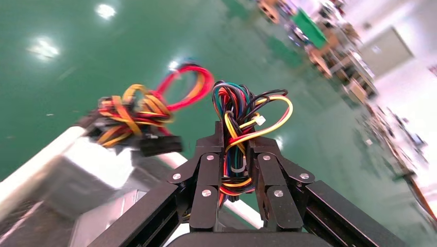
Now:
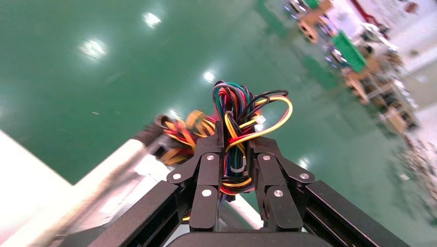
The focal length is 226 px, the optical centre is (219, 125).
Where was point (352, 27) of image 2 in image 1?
[310, 4]
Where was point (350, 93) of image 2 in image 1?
[314, 70]
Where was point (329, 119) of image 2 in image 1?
[297, 96]
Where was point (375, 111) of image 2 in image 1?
[338, 84]
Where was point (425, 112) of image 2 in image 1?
[381, 80]
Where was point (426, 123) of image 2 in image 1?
[383, 90]
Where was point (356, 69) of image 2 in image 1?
[317, 45]
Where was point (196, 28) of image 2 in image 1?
[154, 16]
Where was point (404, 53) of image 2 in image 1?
[359, 27]
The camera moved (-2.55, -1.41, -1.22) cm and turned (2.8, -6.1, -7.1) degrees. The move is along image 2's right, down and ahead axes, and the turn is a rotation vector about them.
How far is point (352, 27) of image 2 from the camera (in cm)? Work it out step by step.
In image 1: (310, 4)
Lens distortion: small
Without the rotation = (310, 4) rotated by (-2.8, 6.1, 7.1) degrees = (351, 26)
Disparity in x = 351 − 352 = -1 px, too small to triangulate
Depth by eye ≈ 324.1 cm
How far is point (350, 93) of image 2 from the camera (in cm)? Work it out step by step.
In image 1: (314, 70)
Lens distortion: small
Without the rotation = (314, 70) rotated by (-2.8, 6.1, 7.1) degrees = (348, 93)
Disparity in x = 348 − 350 = -2 px, too small to triangulate
Depth by eye ≈ 321.9 cm
